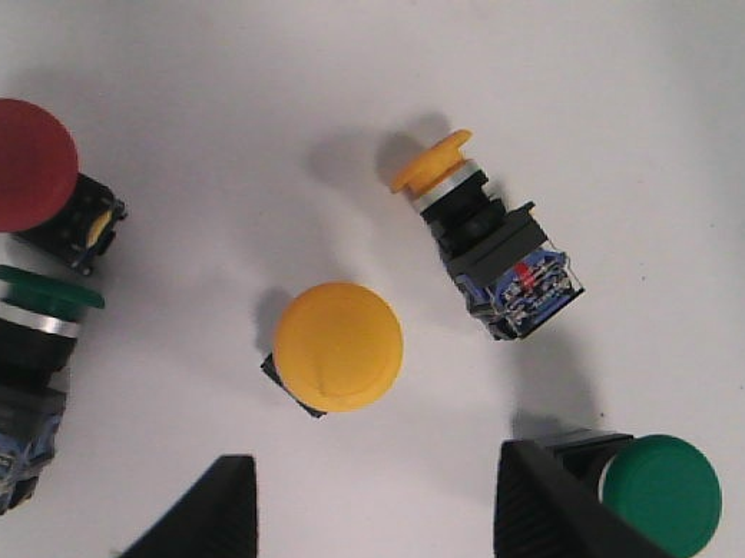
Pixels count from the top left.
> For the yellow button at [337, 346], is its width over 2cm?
yep
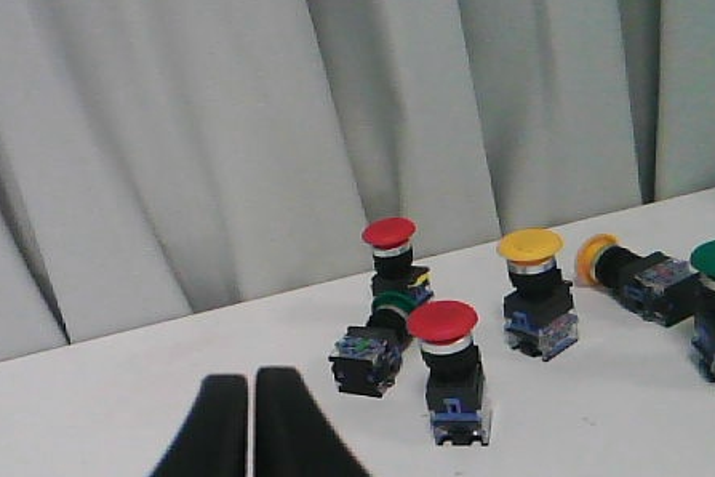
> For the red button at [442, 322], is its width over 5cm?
nope
